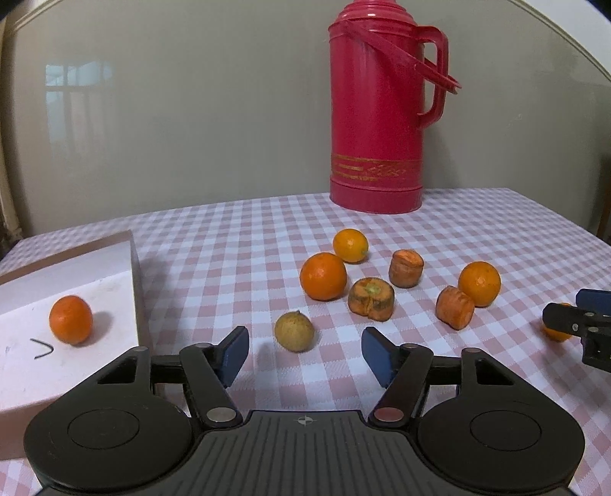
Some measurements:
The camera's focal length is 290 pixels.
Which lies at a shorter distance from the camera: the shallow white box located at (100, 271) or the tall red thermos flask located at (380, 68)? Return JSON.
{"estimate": "shallow white box"}

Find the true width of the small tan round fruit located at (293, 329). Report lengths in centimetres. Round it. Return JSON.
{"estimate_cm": 3}

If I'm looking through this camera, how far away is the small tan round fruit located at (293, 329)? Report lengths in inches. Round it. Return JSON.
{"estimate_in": 7}

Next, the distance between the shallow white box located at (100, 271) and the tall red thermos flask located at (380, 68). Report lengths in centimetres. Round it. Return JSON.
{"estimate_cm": 42}

